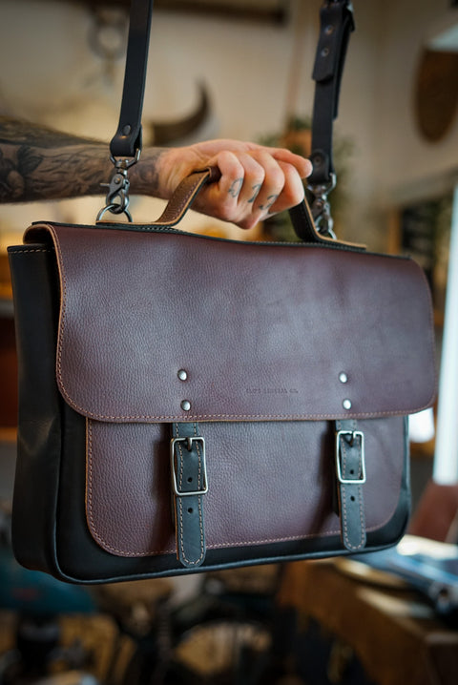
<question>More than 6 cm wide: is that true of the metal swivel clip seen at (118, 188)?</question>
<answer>no</answer>
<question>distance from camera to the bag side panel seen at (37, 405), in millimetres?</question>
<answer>1014 mm</answer>
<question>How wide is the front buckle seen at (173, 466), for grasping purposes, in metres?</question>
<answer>0.03 m</answer>
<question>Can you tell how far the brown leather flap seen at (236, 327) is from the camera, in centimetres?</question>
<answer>107 cm</answer>
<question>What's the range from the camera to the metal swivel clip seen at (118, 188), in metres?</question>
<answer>1.04 m</answer>
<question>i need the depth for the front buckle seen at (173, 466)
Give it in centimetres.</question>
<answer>102 cm</answer>
